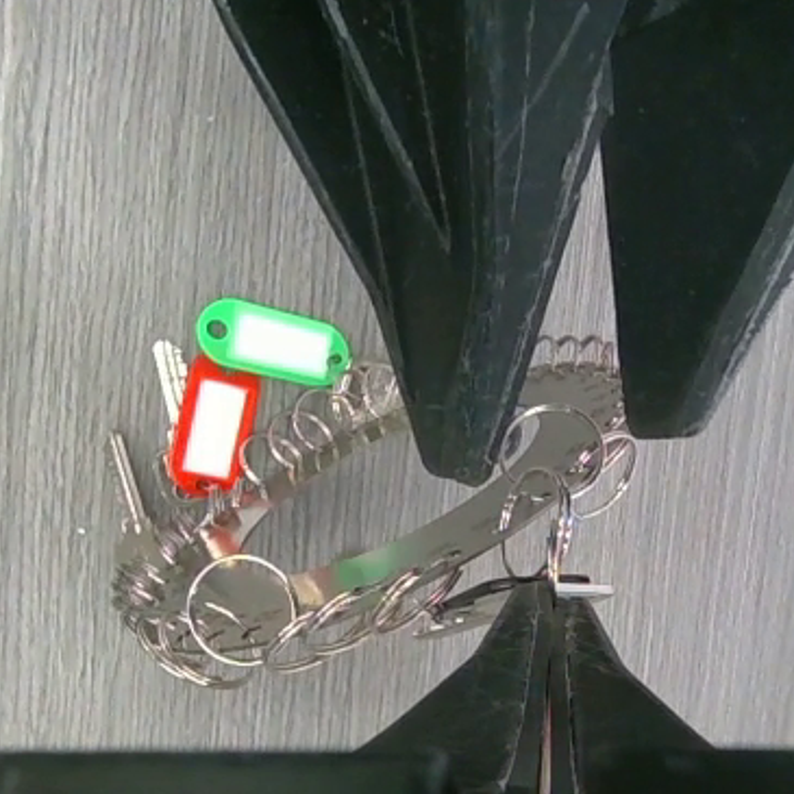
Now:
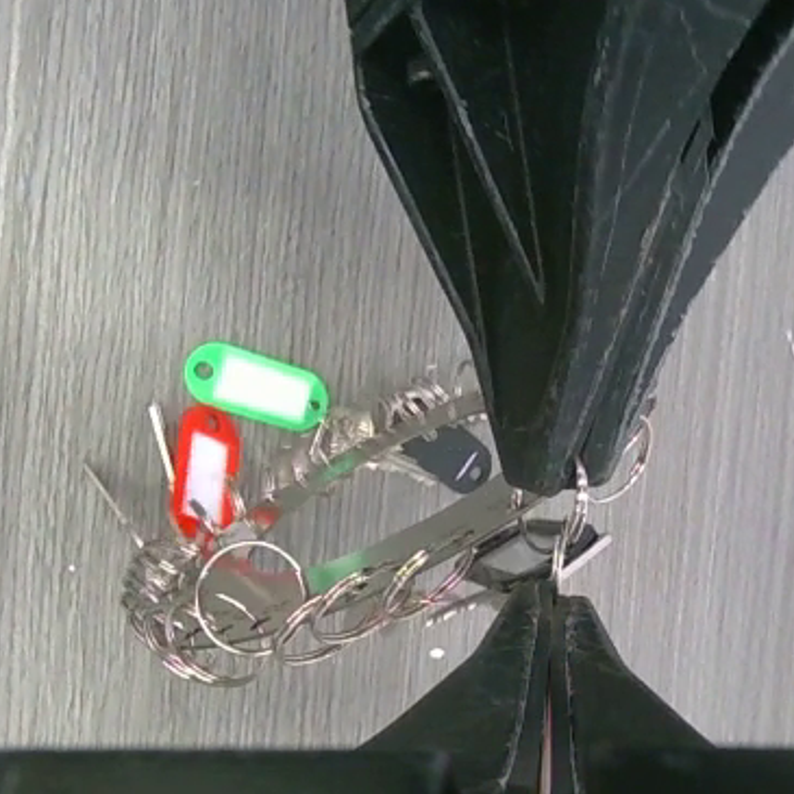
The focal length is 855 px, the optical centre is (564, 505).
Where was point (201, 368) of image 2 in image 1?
[214, 327]
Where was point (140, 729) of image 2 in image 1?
[154, 698]
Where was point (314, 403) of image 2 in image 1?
[335, 357]
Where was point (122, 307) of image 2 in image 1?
[132, 254]
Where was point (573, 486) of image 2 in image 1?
moved
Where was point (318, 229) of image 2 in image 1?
hidden
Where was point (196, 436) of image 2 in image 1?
[205, 398]
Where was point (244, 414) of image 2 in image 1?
[260, 372]
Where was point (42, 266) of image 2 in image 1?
[45, 208]
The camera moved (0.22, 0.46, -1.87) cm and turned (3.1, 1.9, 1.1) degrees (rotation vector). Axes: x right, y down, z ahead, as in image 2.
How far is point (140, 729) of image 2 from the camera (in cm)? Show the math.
Match in image 1: (154, 698)
Lens distortion: small
With the camera's turn undone = (154, 698) rotated by (-3.1, -1.9, -1.1) degrees = (117, 759)
Disparity in y = 759 − 729 = 30 px
Pixels from centre = 759 − 505 = 254 px
Depth = (focal length × move down − pixels from centre × move ahead) ÷ disparity = (855 × 0.46 − 254 × (-1.87)) ÷ 30 = (393.3 − (-474.98)) ÷ 30 = 868.28 ÷ 30 = 28.9 cm
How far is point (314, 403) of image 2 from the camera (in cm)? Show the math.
Match in image 1: (335, 357)
Lens distortion: small
With the camera's turn undone = (335, 357) rotated by (-3.1, -1.9, -1.1) degrees = (304, 408)
Disparity in x = 304 − 314 = -10 px
Pixels from centre = 304 − 564 = -260 px
Depth = (focal length × move right − pixels from centre × move ahead) ÷ disparity = (855 × 0.22 − (-260) × (-1.87)) ÷ (-10) = (188.1 − 486.2) ÷ (-10) = -298.1 ÷ (-10) = 29.8 cm
